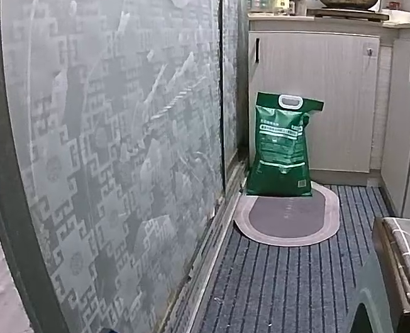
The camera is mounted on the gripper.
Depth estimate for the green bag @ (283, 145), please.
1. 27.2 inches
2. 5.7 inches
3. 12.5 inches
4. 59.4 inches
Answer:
4
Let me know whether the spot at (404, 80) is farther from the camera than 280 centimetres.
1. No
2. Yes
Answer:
1
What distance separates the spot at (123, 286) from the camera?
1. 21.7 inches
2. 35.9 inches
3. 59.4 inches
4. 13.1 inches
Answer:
1
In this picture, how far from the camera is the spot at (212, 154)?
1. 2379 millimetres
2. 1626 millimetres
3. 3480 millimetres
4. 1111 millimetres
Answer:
4
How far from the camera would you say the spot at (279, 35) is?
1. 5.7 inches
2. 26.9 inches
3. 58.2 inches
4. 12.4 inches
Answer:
3
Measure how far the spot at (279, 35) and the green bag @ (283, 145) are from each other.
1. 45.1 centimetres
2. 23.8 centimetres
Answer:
1
